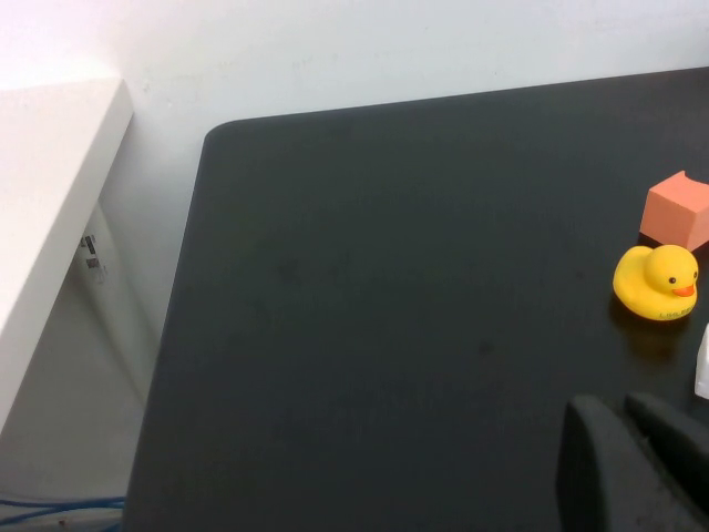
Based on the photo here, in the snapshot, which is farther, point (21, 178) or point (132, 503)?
point (21, 178)

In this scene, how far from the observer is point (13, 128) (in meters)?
0.583

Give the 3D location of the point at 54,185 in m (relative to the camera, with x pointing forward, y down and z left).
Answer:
(0.507, -0.065, 0.225)

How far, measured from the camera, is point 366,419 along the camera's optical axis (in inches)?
14.81

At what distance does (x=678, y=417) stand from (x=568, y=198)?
1.435ft

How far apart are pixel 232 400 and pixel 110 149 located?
0.990ft

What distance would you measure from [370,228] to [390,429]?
0.186 meters

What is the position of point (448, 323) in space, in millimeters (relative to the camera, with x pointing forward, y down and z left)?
(428, 32, -58)

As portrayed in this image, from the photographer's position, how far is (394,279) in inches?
18.27

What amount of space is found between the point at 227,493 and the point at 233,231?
0.756 feet

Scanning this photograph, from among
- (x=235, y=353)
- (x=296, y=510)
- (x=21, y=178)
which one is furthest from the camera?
(x=21, y=178)

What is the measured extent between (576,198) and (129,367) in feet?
1.735

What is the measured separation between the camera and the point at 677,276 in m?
0.401

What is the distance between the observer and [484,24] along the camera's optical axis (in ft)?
2.078

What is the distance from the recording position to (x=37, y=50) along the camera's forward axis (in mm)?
615

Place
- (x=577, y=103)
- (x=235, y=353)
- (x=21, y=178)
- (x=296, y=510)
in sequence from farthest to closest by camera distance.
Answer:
(x=577, y=103), (x=21, y=178), (x=235, y=353), (x=296, y=510)

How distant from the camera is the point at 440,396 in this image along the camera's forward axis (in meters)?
0.384

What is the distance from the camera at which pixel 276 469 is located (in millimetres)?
356

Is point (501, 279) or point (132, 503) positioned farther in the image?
point (501, 279)

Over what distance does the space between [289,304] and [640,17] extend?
17.70 inches

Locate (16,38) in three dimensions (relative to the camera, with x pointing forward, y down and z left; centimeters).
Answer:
(60.6, -20.9, 30.5)

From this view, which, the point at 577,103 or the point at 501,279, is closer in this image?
the point at 501,279

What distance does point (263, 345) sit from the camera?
1.397ft
